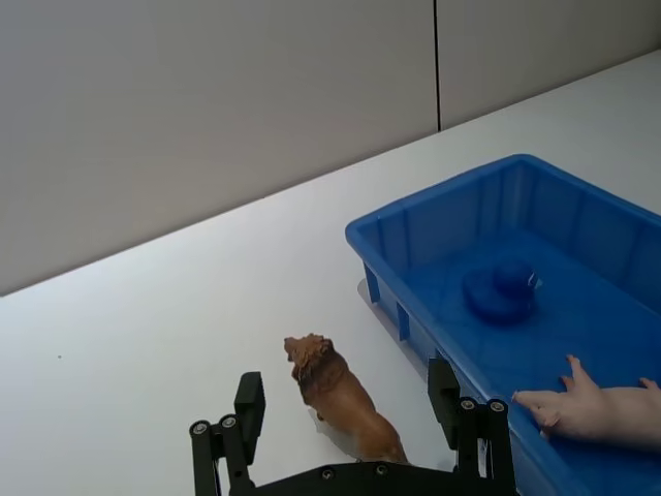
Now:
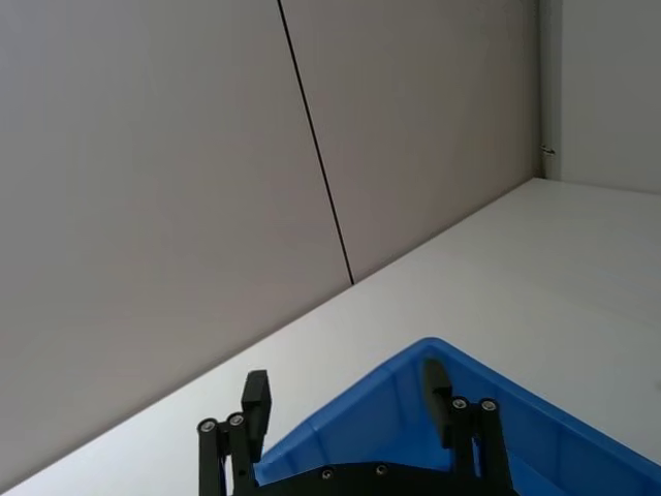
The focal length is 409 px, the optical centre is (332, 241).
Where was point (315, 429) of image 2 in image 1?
[404, 207]
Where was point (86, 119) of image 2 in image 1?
out of view
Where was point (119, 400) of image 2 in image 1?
[220, 193]
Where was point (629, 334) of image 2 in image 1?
out of view
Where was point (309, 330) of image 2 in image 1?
[392, 162]
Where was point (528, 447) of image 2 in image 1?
[600, 253]
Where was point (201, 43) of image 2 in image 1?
out of view
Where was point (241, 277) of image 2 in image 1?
[336, 99]
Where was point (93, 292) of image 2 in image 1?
[207, 86]
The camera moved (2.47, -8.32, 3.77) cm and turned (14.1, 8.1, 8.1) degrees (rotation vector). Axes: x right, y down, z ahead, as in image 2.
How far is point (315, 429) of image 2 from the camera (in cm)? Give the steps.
Match in image 1: (404, 207)
Lens distortion: small
With the camera's turn undone = (404, 207) rotated by (-14.1, -8.1, -8.1) degrees = (347, 302)
Parallax in y = 302 - 429 = -127 px
Pixels from centre = 302 - 241 = 61 px
Depth = (focal length · move down - pixels from centre · move ahead) / parallax = (409 · (-8.32) - 61 · 3.77) / (-127) = (-3402.88 - 229.97) / (-127) = -3632.85 / (-127) = 28.6 cm
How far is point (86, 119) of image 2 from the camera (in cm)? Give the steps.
Match in image 1: out of view, so can't triangulate
Estimated depth ≈ 35.5 cm
